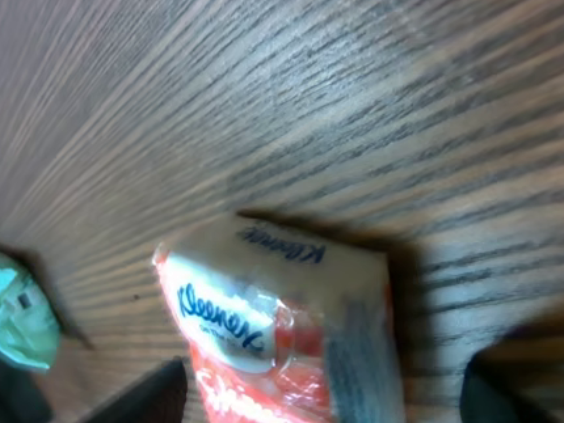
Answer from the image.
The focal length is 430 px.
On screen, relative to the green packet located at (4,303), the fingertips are lower.
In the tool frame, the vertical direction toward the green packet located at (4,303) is down.
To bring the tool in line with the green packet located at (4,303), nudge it left.
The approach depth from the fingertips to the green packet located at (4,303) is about 0.139 m.
